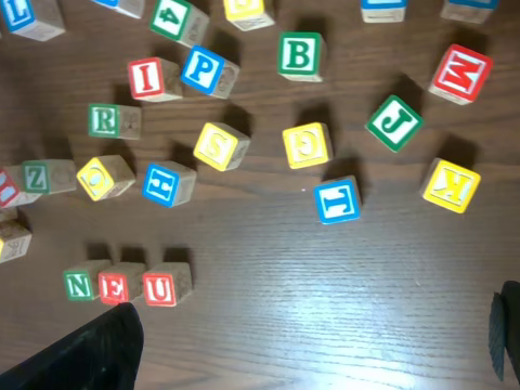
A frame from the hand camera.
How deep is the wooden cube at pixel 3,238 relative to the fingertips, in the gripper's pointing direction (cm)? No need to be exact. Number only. 22
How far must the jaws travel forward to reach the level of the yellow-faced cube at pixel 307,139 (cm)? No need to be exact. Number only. 18
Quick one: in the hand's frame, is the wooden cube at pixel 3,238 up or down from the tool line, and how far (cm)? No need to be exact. down: 11
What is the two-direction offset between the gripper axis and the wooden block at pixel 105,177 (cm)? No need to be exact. left: 18, then down: 4
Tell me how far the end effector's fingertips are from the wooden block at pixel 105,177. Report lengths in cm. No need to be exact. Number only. 28
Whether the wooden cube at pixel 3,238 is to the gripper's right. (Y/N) N
